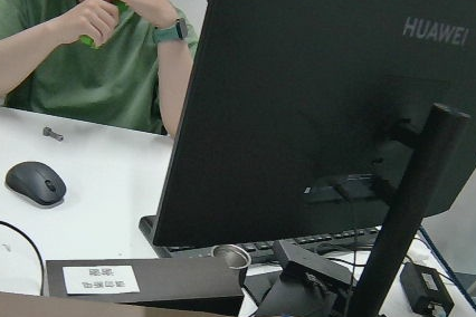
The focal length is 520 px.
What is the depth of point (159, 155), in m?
1.057
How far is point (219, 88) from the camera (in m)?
0.464
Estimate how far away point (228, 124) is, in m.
0.493
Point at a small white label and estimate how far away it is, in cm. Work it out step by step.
Location: (83, 280)
Opposite edges: (65, 280), (135, 280)
Apparent span = 135 − 65 = 70 px
True span ≈ 7.9 cm
Distance = focal length × true span ÷ apparent span = 520 × 7.9 ÷ 70 = 58.7 cm
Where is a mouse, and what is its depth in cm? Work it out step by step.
Location: (34, 180)
Opposite edges: (11, 168), (64, 196)
Apparent span = √((64 − 11)² + (196 − 168)²) = 60 px
True span ≈ 9.6 cm
Distance = focal length × true span ÷ apparent span = 520 × 9.6 ÷ 60 = 83.2 cm
